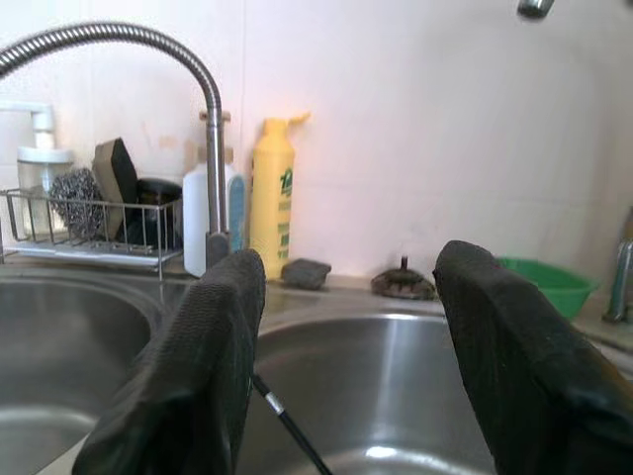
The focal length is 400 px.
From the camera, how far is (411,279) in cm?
46.6

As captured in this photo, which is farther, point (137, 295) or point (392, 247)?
point (392, 247)

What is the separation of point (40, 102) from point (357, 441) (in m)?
0.555

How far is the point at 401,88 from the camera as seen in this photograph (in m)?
0.485

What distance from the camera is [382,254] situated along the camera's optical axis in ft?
1.694

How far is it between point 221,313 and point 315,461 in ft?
1.070

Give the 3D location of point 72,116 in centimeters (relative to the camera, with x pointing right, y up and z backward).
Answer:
(-31.3, 14.9, -51.3)

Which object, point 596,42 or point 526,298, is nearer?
point 526,298

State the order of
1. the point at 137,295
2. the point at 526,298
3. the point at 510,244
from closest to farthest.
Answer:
the point at 526,298 → the point at 137,295 → the point at 510,244

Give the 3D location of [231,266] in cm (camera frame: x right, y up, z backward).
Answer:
(-1.8, -0.7, -8.5)

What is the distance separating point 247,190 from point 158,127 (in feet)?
0.472

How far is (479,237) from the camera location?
50.8 centimetres

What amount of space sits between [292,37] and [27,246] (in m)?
0.397

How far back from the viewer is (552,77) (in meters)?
0.475

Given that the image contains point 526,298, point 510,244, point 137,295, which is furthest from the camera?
point 510,244

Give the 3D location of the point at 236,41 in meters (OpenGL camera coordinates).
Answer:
(-0.098, 0.234, -0.490)

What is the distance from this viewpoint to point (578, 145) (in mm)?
487

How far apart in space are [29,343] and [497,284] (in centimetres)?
50.4

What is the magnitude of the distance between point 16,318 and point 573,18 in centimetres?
70.4

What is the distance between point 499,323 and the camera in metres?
0.066

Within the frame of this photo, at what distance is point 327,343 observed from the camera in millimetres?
393

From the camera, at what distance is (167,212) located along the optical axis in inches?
18.72
